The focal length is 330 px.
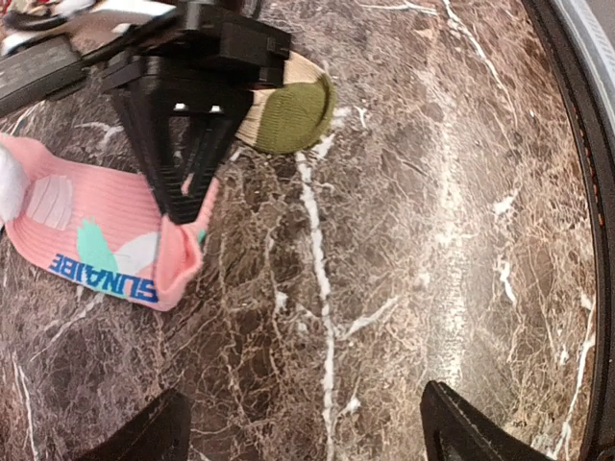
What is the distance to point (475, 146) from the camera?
0.196m

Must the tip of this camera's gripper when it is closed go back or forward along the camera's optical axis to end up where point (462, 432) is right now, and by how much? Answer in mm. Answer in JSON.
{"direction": "back", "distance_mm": 31}

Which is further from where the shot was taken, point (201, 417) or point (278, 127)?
point (278, 127)

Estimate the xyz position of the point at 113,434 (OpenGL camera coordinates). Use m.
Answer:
(-0.122, -0.133, -0.164)

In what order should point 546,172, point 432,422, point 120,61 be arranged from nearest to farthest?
point 432,422, point 120,61, point 546,172

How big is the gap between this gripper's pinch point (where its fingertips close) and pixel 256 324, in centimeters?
8.8

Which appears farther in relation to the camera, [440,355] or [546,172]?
[546,172]

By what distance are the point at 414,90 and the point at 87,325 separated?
27.6 cm

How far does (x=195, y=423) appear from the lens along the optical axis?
0.163m

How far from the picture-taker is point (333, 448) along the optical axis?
0.509 feet

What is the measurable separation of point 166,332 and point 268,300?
65mm

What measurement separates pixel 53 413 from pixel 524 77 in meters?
0.449

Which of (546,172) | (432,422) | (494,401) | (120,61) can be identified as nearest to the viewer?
(432,422)

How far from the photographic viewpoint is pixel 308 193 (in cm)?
19.4

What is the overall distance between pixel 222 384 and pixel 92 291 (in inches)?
4.19

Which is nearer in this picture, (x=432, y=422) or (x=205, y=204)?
(x=432, y=422)

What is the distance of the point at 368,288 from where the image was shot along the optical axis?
0.583 feet

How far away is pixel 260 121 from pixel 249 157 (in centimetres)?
2.4

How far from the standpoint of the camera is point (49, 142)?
0.224 m

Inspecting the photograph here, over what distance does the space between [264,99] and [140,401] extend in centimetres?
20.6

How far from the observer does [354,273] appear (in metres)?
0.180

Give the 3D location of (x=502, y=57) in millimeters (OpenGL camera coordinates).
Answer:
(172, 148, -216)

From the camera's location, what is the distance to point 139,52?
12.2cm

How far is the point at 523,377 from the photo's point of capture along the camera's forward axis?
0.510ft

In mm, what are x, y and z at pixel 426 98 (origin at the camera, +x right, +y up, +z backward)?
(89, 94, -208)

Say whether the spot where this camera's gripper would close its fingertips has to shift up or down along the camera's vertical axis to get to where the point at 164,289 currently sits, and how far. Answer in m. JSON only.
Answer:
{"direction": "up", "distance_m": 0.024}

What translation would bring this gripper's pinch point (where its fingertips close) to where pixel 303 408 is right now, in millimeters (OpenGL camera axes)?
(0, -42, -70)
